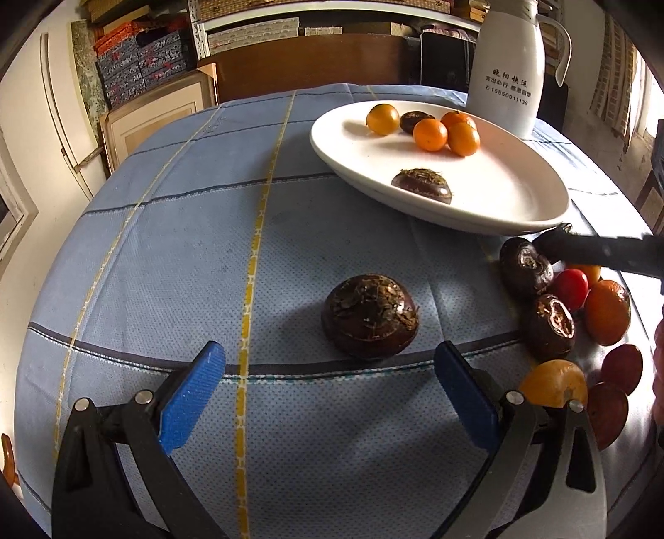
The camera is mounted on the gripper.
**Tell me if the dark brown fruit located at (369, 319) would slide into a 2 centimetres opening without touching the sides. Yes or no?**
No.

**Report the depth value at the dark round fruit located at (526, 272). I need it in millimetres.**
118 millimetres.

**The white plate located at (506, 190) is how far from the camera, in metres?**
0.190 metres.

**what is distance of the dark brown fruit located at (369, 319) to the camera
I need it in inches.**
4.2 inches.

